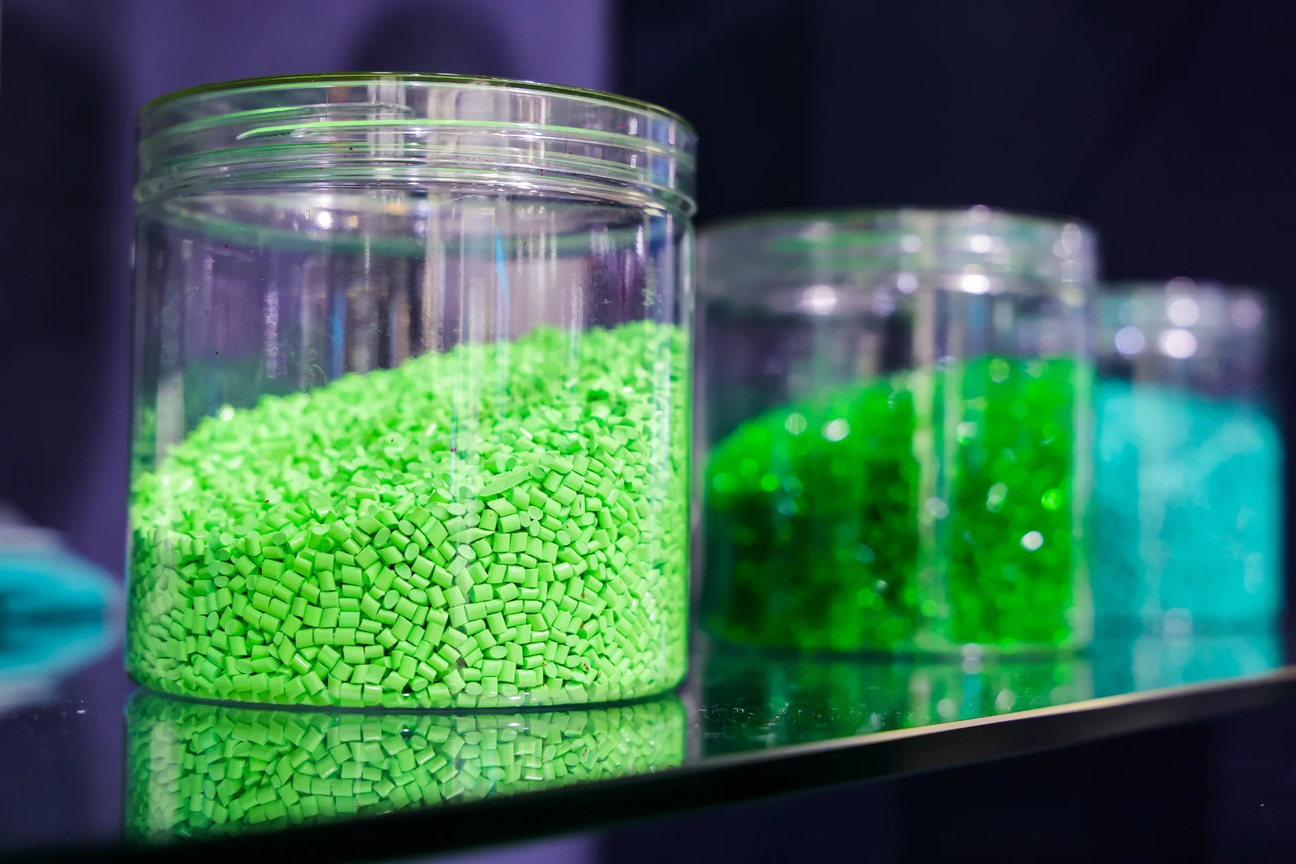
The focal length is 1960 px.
The physical width of the small glass jar in background at (896, 429) comes out to 3.4 in.
The span of the jar rim at (405, 77) along its longest direction is 3.4 in.
The small glass jar in background at (896, 429) has a depth from the camera of 15.1 in.
The true width of the large glass jar at (412, 395) is 3.4 in.
The longest measurement of the pile of green granules at (428, 531) is around 3.4 in.
